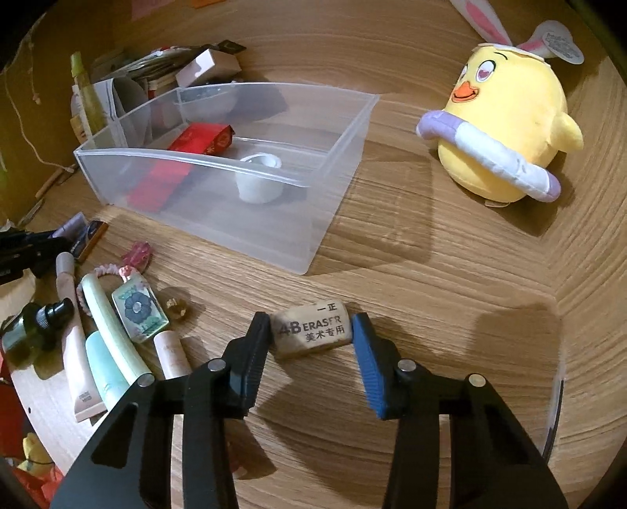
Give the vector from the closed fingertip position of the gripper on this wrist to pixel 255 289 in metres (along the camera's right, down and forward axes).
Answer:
(-0.033, -0.019, 0.013)

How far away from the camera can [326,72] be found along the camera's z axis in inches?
10.35

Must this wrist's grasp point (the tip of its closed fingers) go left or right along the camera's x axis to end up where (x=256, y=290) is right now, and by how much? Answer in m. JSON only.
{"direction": "left", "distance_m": 0.033}

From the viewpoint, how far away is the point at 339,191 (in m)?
0.162

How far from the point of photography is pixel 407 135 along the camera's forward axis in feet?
0.948

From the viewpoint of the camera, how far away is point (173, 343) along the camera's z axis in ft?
0.353

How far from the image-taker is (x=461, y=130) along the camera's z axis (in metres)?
0.138

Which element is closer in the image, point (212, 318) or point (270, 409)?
point (270, 409)

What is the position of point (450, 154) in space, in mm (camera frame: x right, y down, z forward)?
(129, -96, 179)

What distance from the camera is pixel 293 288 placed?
0.144m

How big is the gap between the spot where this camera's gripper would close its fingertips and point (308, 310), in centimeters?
1.3

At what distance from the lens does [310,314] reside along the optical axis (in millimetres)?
121

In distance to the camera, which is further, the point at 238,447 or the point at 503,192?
the point at 503,192

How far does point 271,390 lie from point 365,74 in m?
0.358

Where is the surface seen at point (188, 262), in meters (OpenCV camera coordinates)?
(-0.083, 0.002, 0.154)

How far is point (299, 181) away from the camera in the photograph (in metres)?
0.087

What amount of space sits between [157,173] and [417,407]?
6.66 inches

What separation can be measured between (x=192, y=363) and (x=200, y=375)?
0.054 meters

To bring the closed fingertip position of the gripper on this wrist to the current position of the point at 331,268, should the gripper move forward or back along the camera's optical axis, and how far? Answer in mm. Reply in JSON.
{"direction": "forward", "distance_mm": 23}

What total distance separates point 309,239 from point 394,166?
0.554ft

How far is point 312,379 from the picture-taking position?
111mm

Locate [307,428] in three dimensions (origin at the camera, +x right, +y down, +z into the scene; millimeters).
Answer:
(-1, 80, 96)

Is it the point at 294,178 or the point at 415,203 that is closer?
the point at 294,178

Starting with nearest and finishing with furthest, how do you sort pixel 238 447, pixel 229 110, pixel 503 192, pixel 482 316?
pixel 238 447 < pixel 482 316 < pixel 503 192 < pixel 229 110

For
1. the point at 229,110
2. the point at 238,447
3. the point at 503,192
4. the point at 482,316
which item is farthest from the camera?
the point at 229,110

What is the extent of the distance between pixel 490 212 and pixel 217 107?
0.326m

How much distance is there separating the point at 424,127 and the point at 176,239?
0.238 metres
